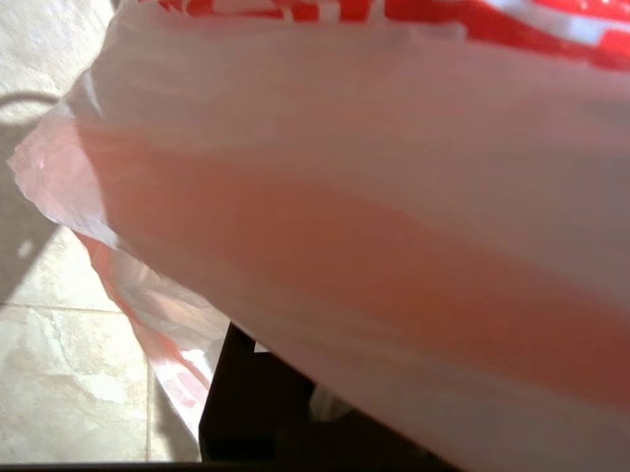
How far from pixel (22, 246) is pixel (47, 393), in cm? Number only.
15.9
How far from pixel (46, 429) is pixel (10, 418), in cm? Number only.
3.7
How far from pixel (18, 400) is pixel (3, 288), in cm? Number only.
12.9
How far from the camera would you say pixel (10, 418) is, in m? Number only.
0.405
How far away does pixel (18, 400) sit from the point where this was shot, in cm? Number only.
39.9
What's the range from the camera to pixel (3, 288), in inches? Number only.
14.0
